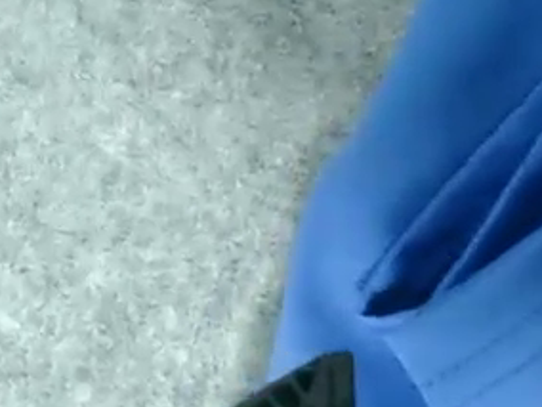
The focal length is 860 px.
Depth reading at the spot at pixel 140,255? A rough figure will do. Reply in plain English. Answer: It's roughly 212 millimeters from the lens.
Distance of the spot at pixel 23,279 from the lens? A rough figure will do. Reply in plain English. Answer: Approximately 228 millimeters.
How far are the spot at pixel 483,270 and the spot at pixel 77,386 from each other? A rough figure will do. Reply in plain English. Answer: My estimate is 121 millimeters.
